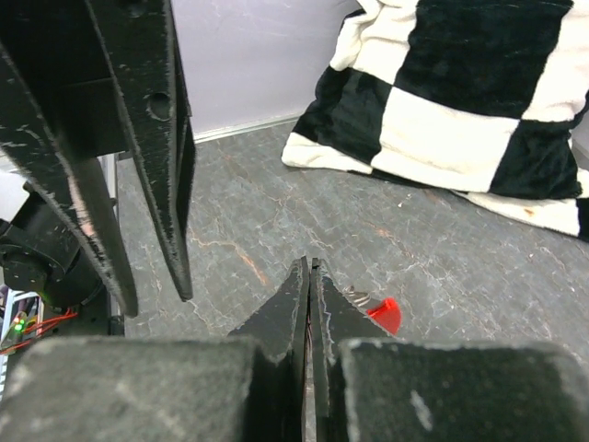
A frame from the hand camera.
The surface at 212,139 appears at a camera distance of 25.8 in.
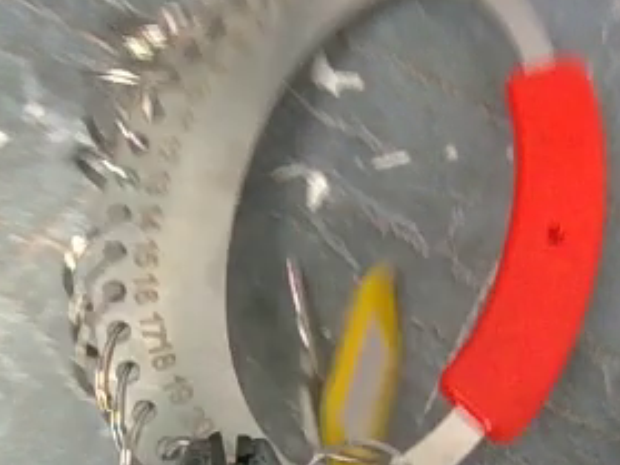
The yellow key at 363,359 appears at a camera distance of 8.1 in.
